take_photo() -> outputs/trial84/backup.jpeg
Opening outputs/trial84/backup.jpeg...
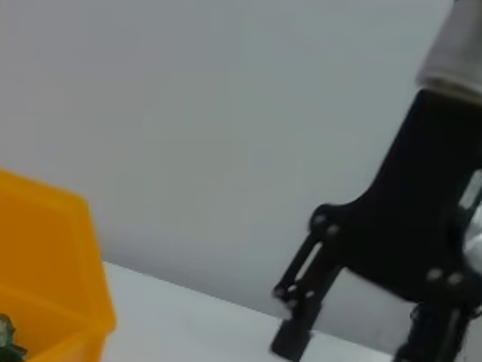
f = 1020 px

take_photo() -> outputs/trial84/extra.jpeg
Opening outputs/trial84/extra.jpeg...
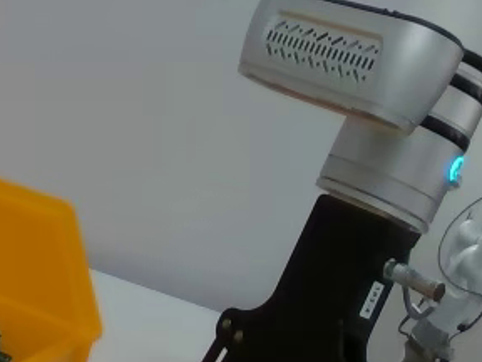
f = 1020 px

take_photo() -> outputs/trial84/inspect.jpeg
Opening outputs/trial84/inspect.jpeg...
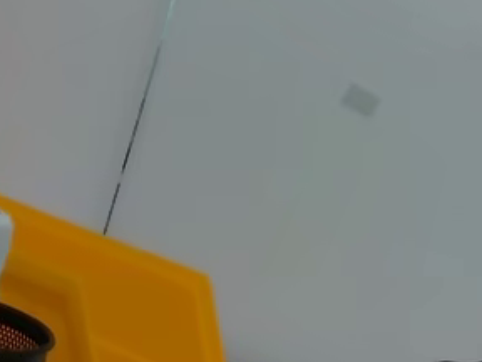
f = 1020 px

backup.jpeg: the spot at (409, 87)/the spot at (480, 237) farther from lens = the spot at (480, 237)
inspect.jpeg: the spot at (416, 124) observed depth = 913 mm
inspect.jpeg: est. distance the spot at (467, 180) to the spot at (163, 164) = 277 mm
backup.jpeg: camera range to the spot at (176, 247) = 899 mm
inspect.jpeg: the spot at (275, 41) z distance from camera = 946 mm
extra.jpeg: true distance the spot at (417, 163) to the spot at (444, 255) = 1647 mm
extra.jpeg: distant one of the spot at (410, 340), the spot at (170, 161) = the spot at (410, 340)
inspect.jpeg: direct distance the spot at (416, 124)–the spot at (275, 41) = 148 mm
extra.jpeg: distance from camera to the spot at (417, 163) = 512 mm
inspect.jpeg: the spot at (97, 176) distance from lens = 944 mm
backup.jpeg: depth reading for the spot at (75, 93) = 886 mm
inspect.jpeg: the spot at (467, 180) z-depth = 901 mm
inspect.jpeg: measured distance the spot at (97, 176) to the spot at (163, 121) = 86 mm
